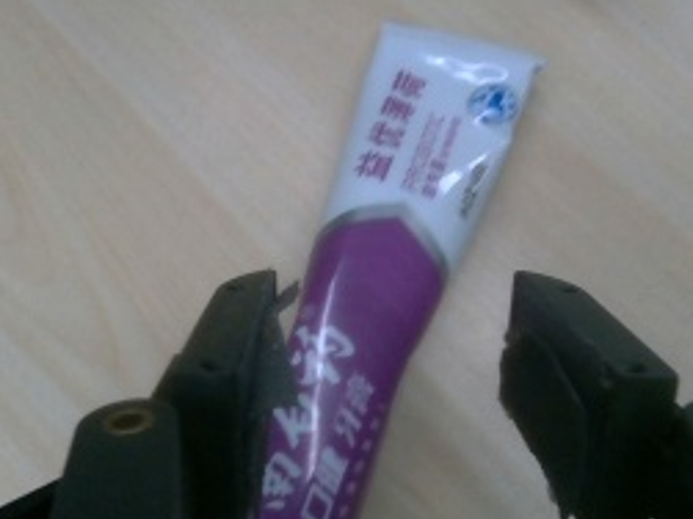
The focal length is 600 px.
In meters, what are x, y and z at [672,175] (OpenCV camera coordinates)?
(0.090, -0.023, 0.166)

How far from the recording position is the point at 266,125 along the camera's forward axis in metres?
0.17

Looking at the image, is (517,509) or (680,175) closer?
(517,509)

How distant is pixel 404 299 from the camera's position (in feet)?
0.43

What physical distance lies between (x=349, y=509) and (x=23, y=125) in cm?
14.0

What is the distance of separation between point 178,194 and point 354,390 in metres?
0.08

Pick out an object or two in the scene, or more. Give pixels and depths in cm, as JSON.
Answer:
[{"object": "tube", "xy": [393, 277], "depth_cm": 13.3}]

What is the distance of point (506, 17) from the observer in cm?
18.4

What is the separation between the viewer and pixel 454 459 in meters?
0.14

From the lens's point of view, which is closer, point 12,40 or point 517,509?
point 517,509

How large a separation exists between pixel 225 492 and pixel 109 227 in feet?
0.36

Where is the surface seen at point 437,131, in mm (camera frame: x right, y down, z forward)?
(22, -31, 147)

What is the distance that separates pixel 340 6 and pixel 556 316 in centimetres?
13.5

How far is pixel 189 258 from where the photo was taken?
15.9cm

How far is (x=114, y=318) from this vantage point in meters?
0.15

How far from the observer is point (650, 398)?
2.75 inches

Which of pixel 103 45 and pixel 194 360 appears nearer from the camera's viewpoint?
pixel 194 360

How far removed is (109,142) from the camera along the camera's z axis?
0.17 m
